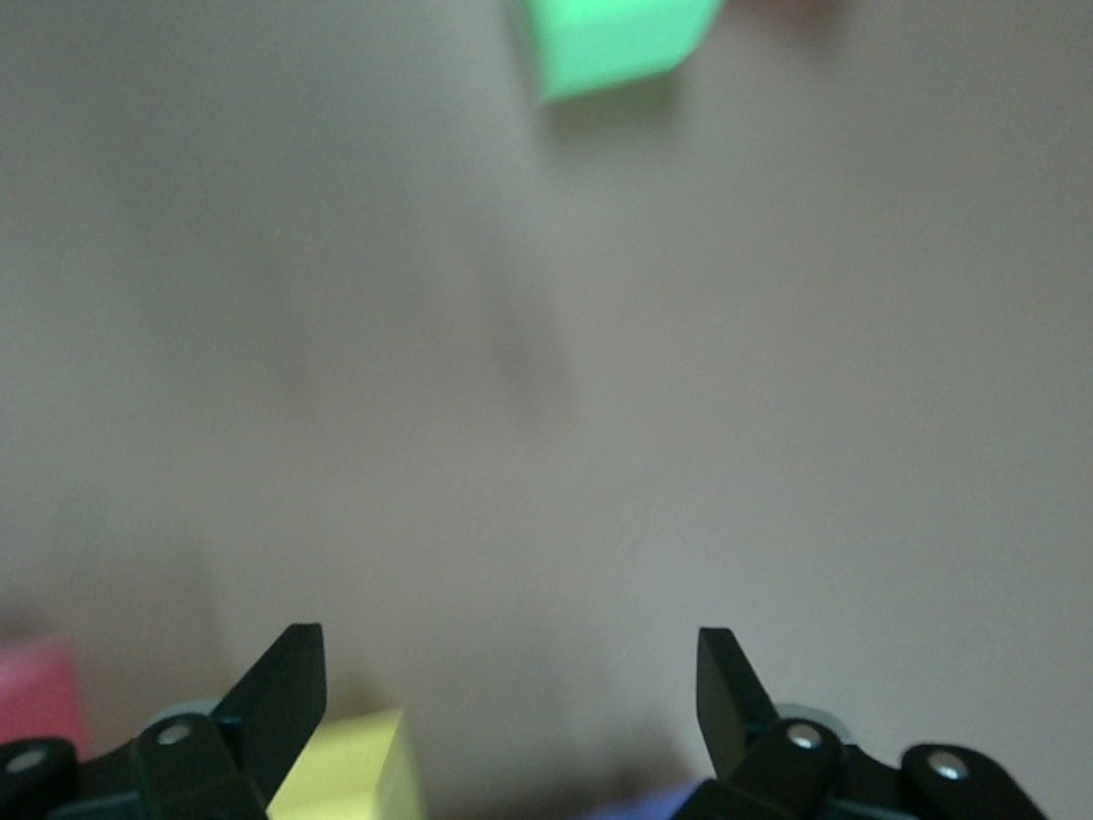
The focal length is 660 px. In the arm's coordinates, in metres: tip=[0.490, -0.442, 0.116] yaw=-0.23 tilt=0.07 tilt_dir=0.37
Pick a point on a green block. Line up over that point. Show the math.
Green block: pixel (593, 43)
Where the gripper would land: (512, 547)
Offset right in the picture ≈ 0.034 m
Offset up in the picture ≈ 0.189 m
Picture right, in the arm's axes = (cos(yaw), sin(yaw)) = (cos(-0.23), sin(-0.23)) = (0.974, -0.228)
Picture up, in the arm's axes = (-sin(yaw), cos(yaw)) = (0.228, 0.974)
Move = offset right × picture right + offset up × picture up = 0.034 × (0.974, -0.228) + 0.189 × (0.228, 0.974) = (0.076, 0.176) m
New position = tip + move = (0.490, -0.442) + (0.076, 0.176) = (0.566, -0.266) m
Distance to move = √(0.076² + 0.176²) = 0.192 m
Lined up already (within 0.02 m)? 0.192 ≥ 0.02, so no
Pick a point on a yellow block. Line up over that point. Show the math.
Yellow block: pixel (354, 773)
Where the gripper would land: (512, 547)
Offset right in the picture ≈ -0.062 m
Offset up in the picture ≈ -0.075 m
Picture right, in the arm's axes = (cos(yaw), sin(yaw)) = (cos(-0.23), sin(-0.23)) = (0.974, -0.228)
Picture up, in the arm's axes = (-sin(yaw), cos(yaw)) = (0.228, 0.974)
Move = offset right × picture right + offset up × picture up = -0.062 × (0.974, -0.228) + (-0.075) × (0.228, 0.974) = (-0.077, -0.059) m
New position = tip + move = (0.490, -0.442) + (-0.077, -0.059) = (0.413, -0.501) m
Distance to move = √((-0.077)² + (-0.059)²) = 0.097 m
Lined up already (within 0.02 m)? 0.097 ≥ 0.02, so no
